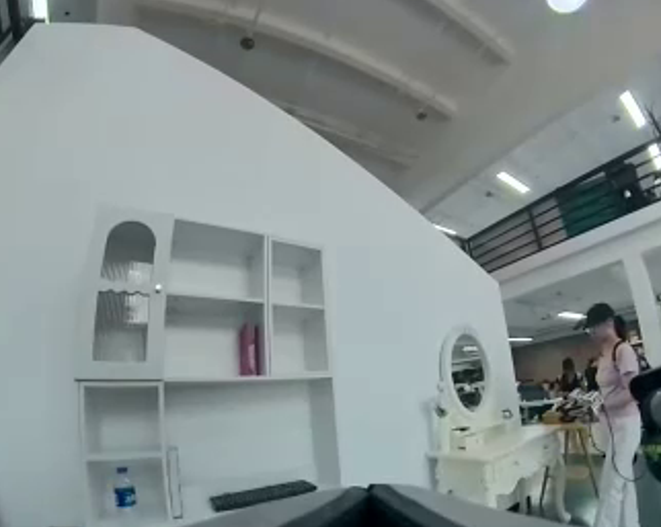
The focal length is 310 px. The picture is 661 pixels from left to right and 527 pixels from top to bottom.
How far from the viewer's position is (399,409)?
1650 mm

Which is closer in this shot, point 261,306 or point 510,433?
point 261,306

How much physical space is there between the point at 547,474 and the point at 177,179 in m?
3.501

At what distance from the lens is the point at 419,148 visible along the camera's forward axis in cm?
621.4

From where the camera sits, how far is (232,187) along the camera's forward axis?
5.687 ft

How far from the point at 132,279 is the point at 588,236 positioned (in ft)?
15.584

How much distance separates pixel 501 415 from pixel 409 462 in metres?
1.038

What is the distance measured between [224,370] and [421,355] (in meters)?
1.235

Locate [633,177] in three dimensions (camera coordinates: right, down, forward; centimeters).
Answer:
(412.6, -149.2, 324.9)

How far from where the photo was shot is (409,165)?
6190 mm

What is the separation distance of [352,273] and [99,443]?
1.522 meters

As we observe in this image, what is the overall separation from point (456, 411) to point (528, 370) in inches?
186.08

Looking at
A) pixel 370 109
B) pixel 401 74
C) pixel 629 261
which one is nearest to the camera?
pixel 629 261

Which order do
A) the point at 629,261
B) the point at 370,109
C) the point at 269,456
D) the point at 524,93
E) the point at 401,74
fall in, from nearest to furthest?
1. the point at 269,456
2. the point at 629,261
3. the point at 524,93
4. the point at 401,74
5. the point at 370,109

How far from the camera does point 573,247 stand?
11.625 feet

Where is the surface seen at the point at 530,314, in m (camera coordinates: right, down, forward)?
(3.882, 0.855, 5.227)

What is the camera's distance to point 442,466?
1.502 m

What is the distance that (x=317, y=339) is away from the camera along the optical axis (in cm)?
145.3

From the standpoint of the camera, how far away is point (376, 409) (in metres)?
1.576

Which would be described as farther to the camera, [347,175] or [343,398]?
[347,175]

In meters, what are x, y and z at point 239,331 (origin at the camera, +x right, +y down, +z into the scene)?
(-0.437, 0.308, 1.427)

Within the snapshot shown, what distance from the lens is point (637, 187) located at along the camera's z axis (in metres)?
3.179

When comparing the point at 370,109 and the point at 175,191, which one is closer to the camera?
the point at 175,191
